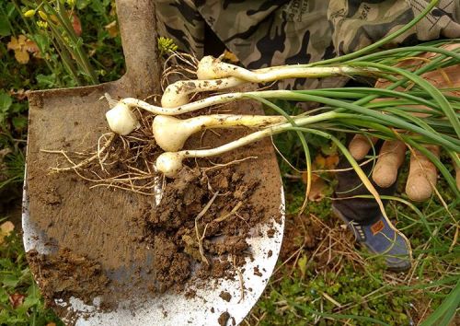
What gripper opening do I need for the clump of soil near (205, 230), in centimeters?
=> Looks like 9cm.
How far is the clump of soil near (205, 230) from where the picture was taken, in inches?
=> Roughly 23in.
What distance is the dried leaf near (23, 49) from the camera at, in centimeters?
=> Maybe 81cm.
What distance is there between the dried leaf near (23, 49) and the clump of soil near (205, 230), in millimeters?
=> They're about 380mm apart.
